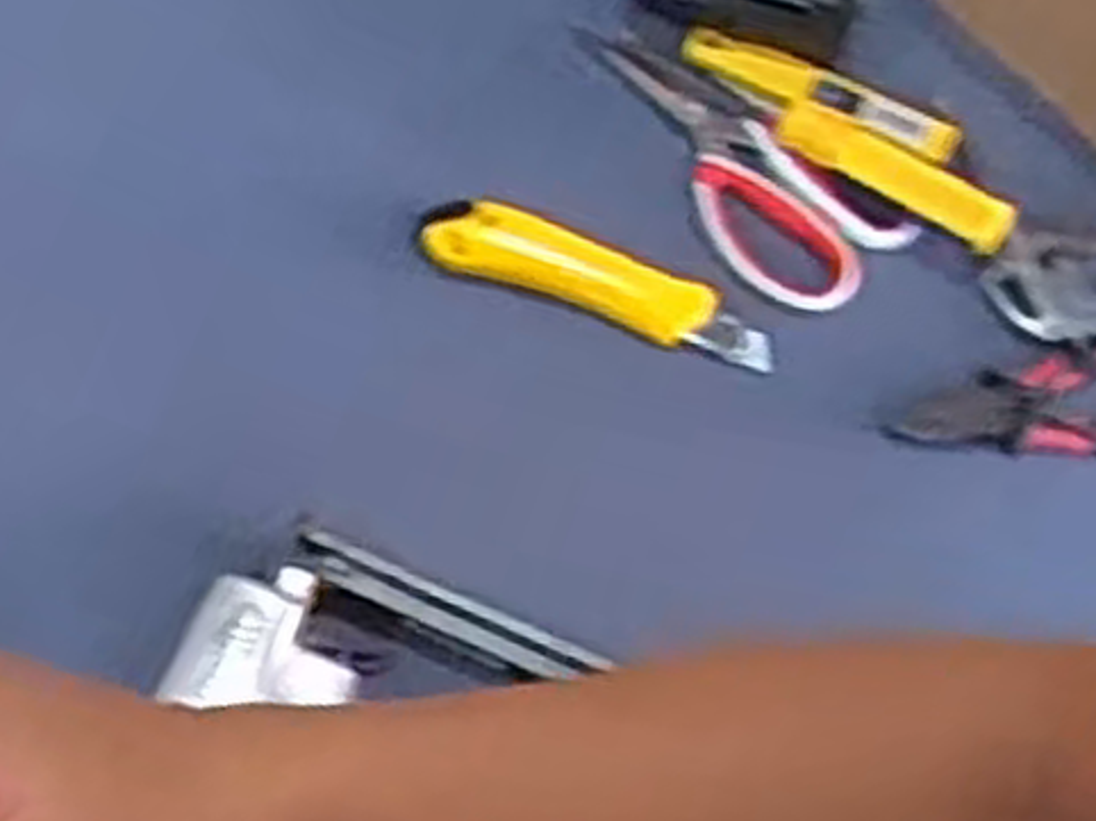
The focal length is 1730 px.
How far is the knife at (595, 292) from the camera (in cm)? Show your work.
Edges: (421, 219), (767, 339)
True size parallel to the image plane ≈ 17.1 cm
Apparent size = sqrt((767 - 421)^2 + (339 - 219)^2) = 366 px
Depth = focal length * true size / apparent size = 1730 * 17.1 / 366 = 80.8 cm
